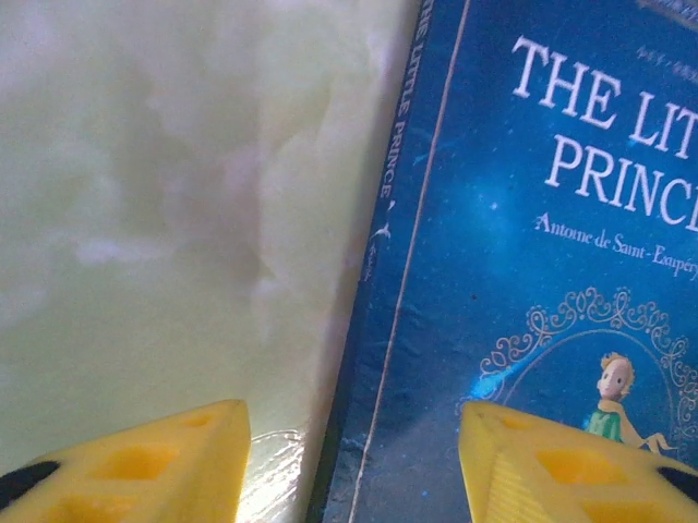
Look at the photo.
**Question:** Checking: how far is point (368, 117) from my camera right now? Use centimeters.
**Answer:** 10.4

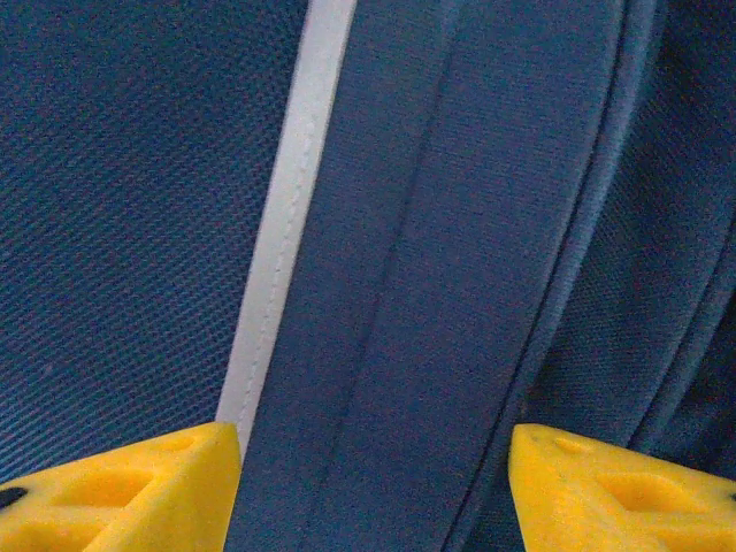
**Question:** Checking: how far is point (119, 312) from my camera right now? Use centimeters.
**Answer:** 10.9

